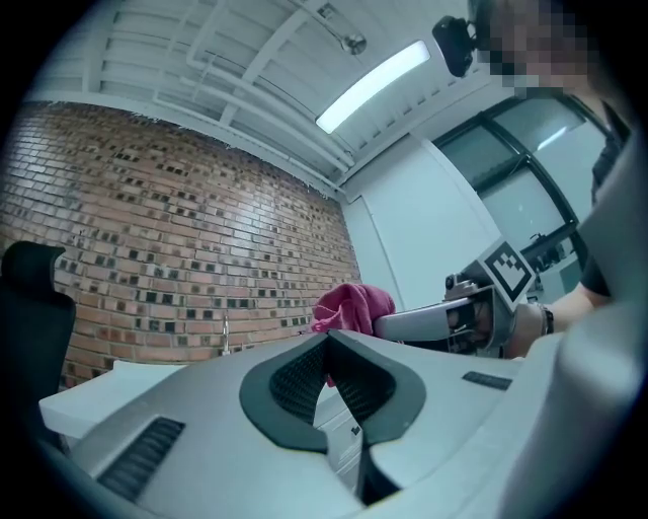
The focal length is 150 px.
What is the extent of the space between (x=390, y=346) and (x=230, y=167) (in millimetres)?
1493

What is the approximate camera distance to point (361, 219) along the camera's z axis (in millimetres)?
1947

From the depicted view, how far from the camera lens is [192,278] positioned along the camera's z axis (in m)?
0.611

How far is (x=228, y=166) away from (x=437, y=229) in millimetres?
1973

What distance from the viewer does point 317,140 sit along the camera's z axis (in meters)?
1.600

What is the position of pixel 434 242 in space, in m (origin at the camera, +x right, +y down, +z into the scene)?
(1.057, -0.138, 1.289)

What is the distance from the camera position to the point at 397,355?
68mm

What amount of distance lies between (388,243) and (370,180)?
97.9cm

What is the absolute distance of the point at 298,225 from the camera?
4.501 feet

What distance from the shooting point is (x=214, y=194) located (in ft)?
2.811

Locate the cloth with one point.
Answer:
(349,307)

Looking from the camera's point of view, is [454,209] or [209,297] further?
[454,209]

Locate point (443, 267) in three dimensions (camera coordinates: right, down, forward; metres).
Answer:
(1.087, 0.092, 1.195)

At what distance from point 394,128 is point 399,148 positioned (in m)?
0.328

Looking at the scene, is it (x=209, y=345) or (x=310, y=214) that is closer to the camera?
(x=209, y=345)

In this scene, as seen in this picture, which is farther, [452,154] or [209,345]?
[452,154]

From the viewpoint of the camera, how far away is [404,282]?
1.414 metres

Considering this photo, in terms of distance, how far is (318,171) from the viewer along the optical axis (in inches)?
88.57
